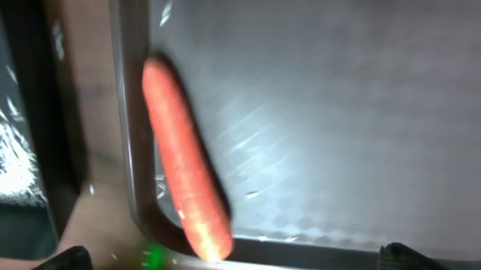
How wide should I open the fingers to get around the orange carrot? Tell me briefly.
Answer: Probably around 0.024 m.
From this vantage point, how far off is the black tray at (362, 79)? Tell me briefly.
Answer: Looks like 0.171 m.
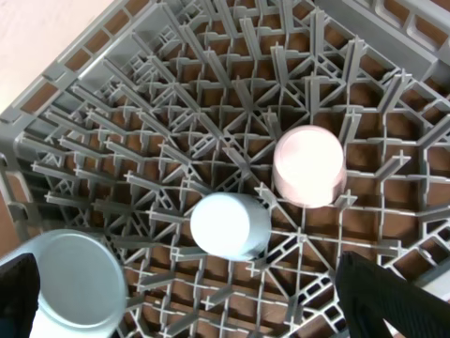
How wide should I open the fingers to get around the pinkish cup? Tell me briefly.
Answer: Probably around 0.059 m.
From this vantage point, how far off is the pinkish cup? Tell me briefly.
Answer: Looks like 0.261 m.
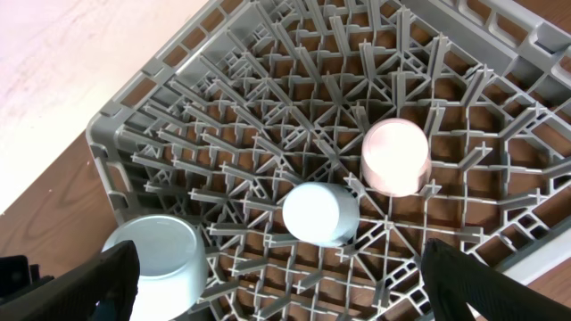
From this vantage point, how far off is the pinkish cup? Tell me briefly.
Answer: Looks like 0.261 m.
